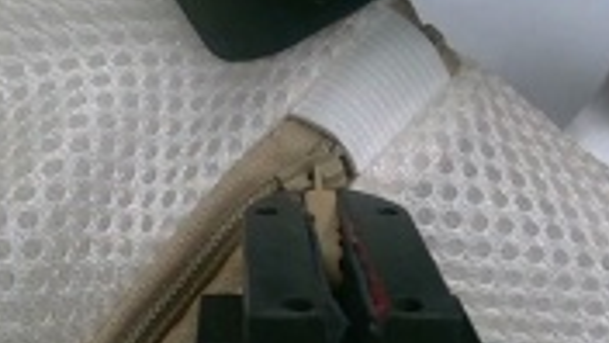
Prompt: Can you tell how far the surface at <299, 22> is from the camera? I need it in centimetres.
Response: ~12.2 centimetres

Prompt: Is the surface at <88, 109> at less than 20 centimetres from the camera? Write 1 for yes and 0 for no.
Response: 1

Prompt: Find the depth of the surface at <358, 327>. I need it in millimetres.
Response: ~83 millimetres

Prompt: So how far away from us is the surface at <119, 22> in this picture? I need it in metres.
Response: ~0.135 metres

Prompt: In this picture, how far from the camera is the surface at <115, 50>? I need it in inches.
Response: ~5.4 inches

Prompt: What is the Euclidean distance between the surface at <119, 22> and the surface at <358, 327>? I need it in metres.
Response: ~0.079 metres

